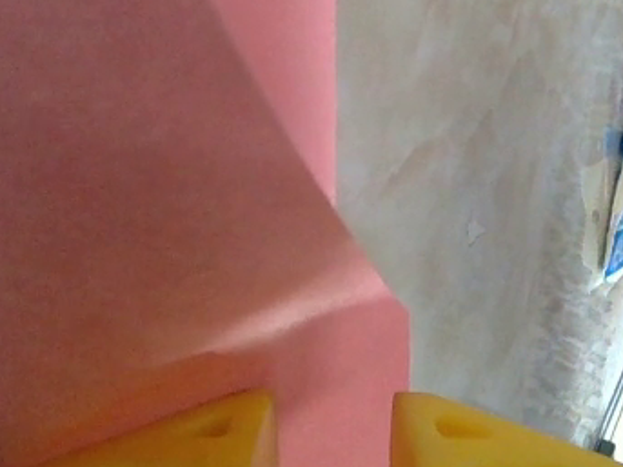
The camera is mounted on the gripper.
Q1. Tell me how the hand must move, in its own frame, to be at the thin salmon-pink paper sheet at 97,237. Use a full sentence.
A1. In the end effector's own frame, reaching the thin salmon-pink paper sheet at 97,237 takes a move of 2.3 cm left, 3.5 cm up and 0.9 cm back.

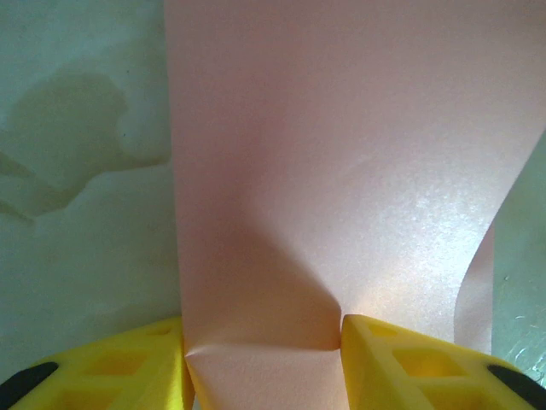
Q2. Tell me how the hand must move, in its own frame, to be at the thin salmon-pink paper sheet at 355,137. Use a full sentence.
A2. In the end effector's own frame, reaching the thin salmon-pink paper sheet at 355,137 takes a move of 2.3 cm right, 4.9 cm up and 2.2 cm forward.

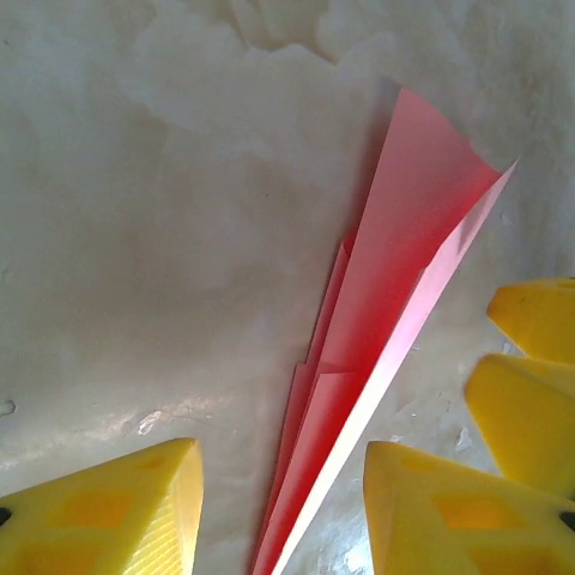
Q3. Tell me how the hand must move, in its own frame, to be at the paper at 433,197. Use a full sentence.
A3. In the end effector's own frame, reaching the paper at 433,197 takes a move of 6.1 cm right, 2.2 cm up and 12.2 cm forward.

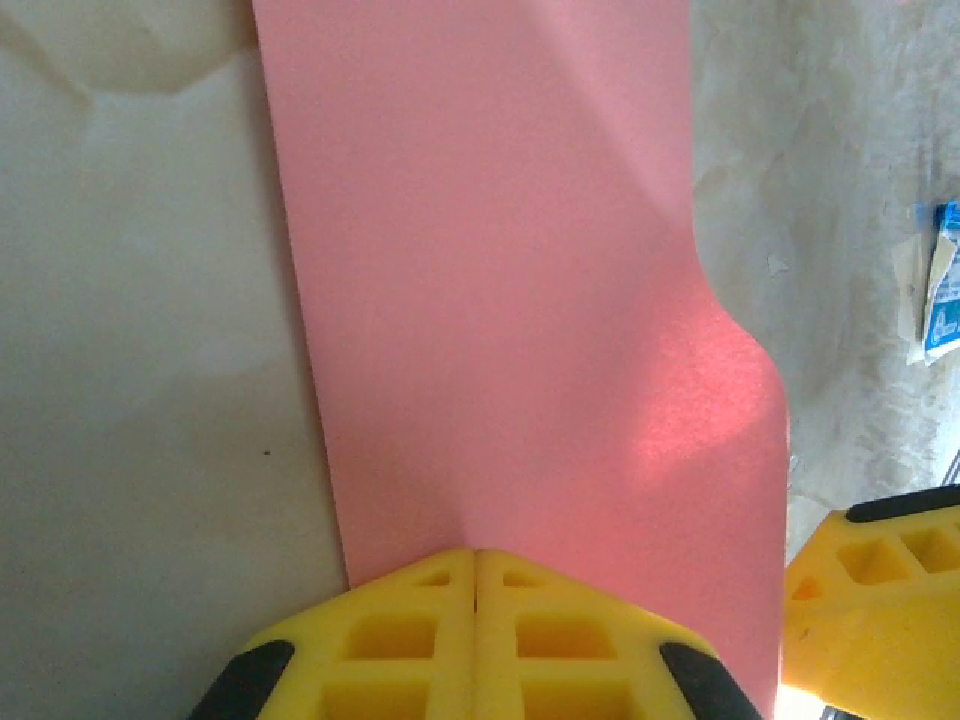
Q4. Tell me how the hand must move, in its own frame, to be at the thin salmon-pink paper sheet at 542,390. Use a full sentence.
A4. In the end effector's own frame, reaching the thin salmon-pink paper sheet at 542,390 takes a move of 1.2 cm right, 2.3 cm up and 2.2 cm forward.

